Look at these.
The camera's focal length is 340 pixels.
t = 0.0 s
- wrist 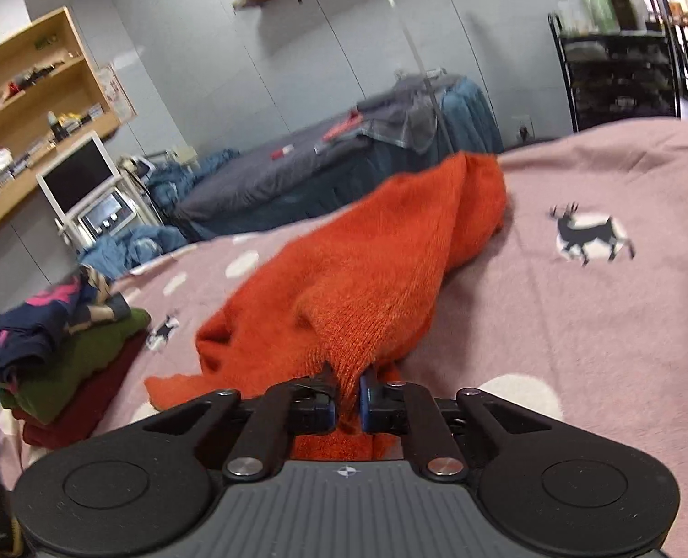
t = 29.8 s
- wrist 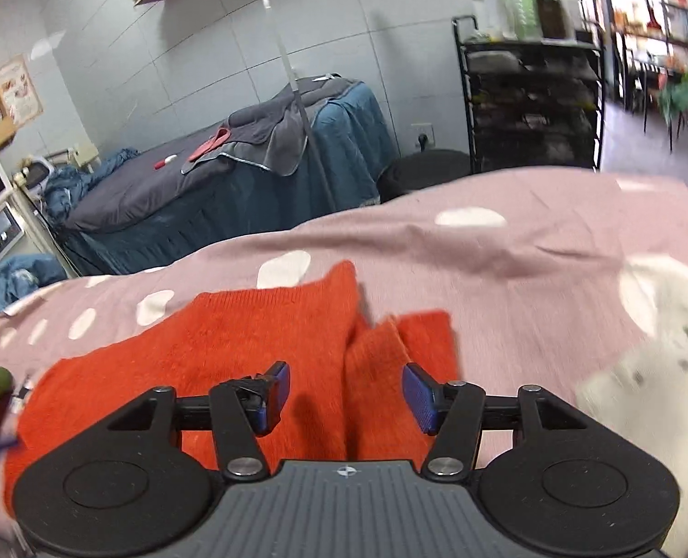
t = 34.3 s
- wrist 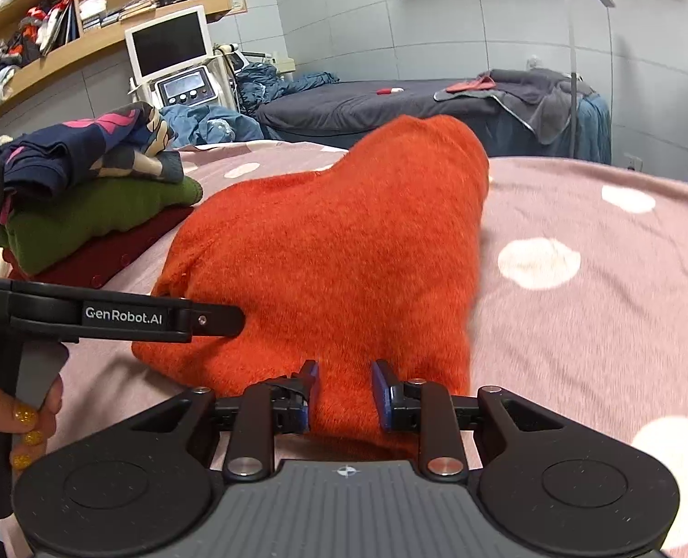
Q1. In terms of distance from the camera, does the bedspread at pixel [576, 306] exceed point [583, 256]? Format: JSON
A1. {"answer": false}

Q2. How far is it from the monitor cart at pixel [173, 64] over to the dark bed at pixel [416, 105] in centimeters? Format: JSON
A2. {"answer_cm": 96.8}

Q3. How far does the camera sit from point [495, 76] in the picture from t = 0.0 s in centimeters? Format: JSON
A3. {"answer_cm": 105.3}

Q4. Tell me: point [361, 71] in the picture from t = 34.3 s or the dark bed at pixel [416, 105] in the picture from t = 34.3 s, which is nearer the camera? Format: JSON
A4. {"answer": "dark bed at pixel [416, 105] in the picture from t = 34.3 s"}

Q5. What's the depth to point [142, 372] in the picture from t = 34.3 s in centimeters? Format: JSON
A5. {"answer_cm": 20.6}

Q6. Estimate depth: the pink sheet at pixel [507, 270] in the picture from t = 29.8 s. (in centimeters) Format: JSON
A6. {"answer_cm": 20.7}

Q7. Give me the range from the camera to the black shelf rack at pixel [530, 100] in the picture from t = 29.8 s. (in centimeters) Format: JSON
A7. {"answer_cm": 58.7}

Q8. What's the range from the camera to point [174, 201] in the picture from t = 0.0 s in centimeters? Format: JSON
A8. {"answer_cm": 159.3}

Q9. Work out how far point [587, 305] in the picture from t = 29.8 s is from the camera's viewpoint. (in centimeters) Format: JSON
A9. {"answer_cm": 15.0}

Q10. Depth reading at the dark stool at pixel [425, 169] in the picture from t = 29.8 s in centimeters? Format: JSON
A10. {"answer_cm": 92.4}

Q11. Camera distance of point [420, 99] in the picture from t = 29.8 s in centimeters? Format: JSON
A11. {"answer_cm": 108.7}

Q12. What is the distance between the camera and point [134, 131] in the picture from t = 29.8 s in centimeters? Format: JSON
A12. {"answer_cm": 166.9}

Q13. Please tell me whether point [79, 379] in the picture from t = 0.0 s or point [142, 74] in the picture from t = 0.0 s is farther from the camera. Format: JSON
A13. {"answer": "point [142, 74] in the picture from t = 0.0 s"}

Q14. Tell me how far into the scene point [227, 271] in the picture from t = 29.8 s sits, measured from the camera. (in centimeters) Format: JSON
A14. {"answer_cm": 38.6}

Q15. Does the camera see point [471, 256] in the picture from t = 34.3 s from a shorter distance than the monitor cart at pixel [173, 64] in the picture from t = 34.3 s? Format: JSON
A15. {"answer": true}

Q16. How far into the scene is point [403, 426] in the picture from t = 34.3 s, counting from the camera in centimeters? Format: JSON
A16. {"answer_cm": 8.8}

